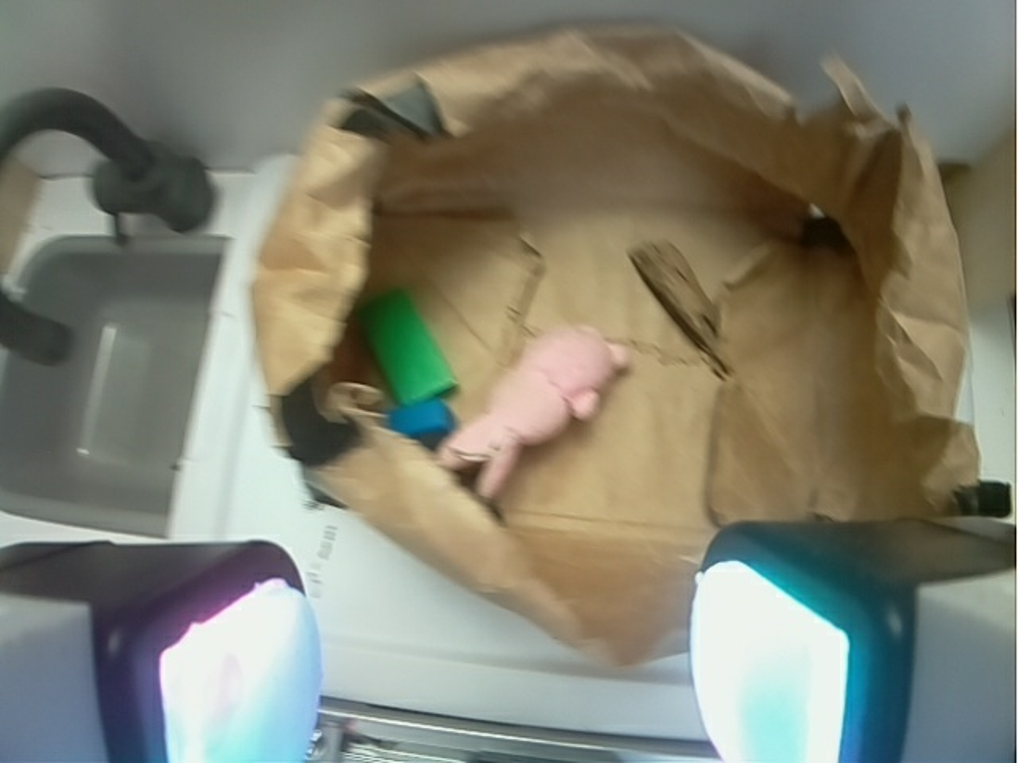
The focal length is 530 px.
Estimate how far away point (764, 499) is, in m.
0.244
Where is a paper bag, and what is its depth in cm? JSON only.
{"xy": [891, 239], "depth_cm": 17.5}
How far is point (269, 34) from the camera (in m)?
0.233
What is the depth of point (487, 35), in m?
0.223
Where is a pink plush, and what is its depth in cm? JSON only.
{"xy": [543, 398], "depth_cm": 23.1}
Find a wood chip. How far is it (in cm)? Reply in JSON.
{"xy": [681, 298], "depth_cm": 26.5}
